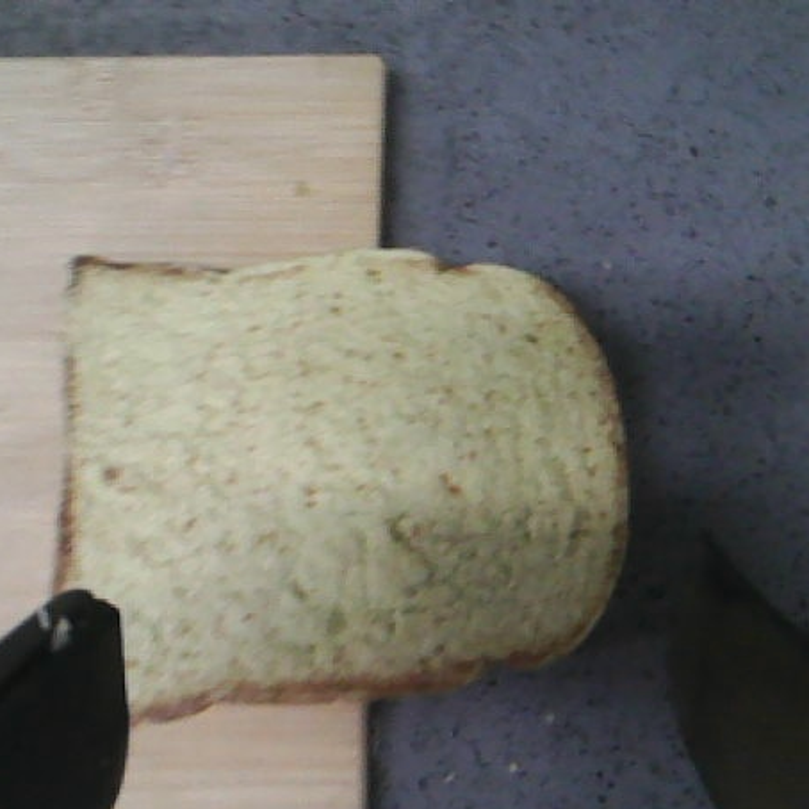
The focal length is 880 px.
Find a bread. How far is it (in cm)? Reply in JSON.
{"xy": [348, 480], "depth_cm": 22.4}
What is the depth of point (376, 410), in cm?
22.7
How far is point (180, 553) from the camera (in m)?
0.226
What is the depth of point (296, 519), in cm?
22.2
